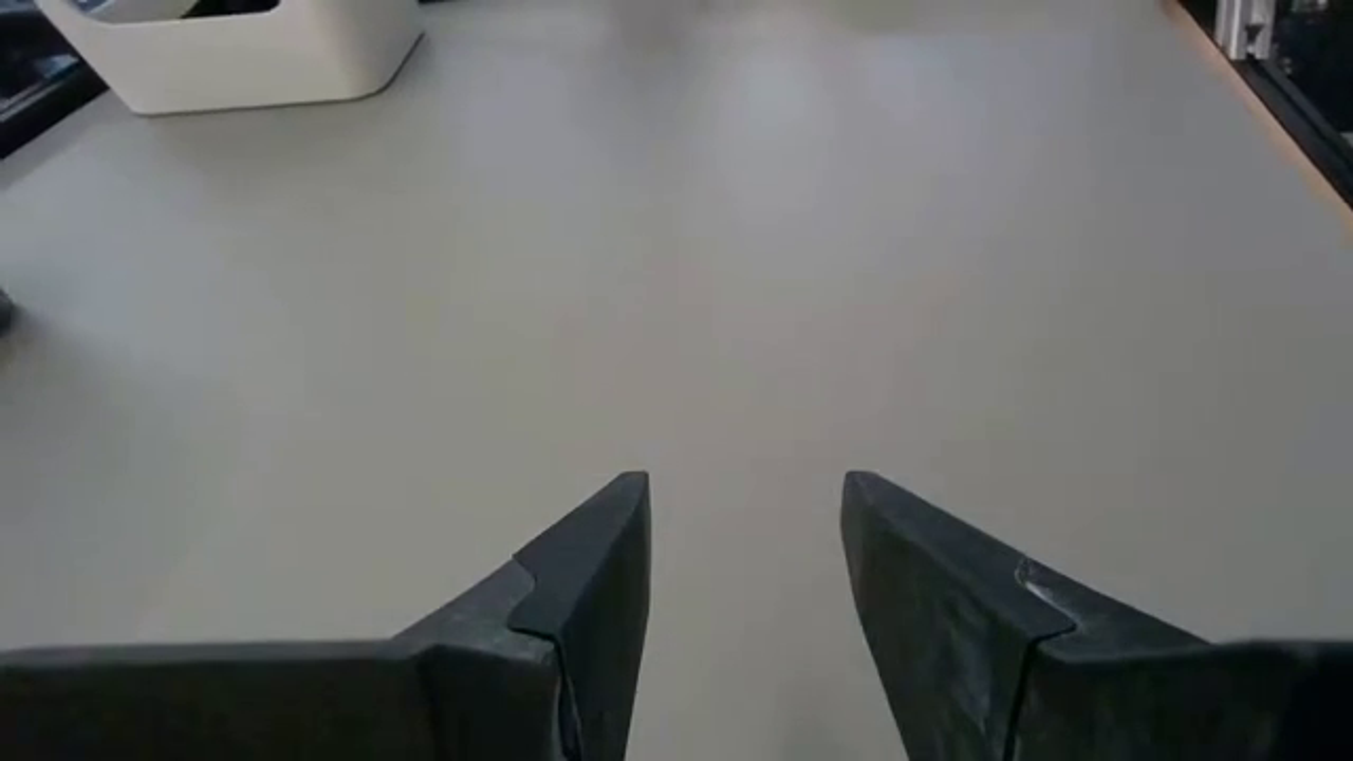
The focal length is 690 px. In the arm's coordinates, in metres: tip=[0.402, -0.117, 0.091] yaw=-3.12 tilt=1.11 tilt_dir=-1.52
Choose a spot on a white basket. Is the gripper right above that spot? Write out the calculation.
White basket: pixel (311, 51)
Spot straight below the gripper: (741, 710)
Gap right in the image: about -0.235 m
Gap up in the image: about 0.363 m
Image right, in the arm's axes = (cos(yaw), sin(yaw)) = (cos(-3.12), sin(-3.12)) = (-1.000, -0.022)
Image up, in the arm's axes = (-sin(yaw), cos(yaw)) = (0.022, -1.000)
Move = gap right * image right + gap up * image up = -0.235 * (-1.000, -0.022) + 0.363 * (0.022, -1.000) = (0.243, -0.358) m
Goal = tip + move = (0.402, -0.117) + (0.243, -0.358) = (0.645, -0.475) m
Distance to move = sqrt(0.243^2 + (-0.358)^2) = 0.433 m
Lined up (within 0.02 m)? 0.433 >= 0.02, so no
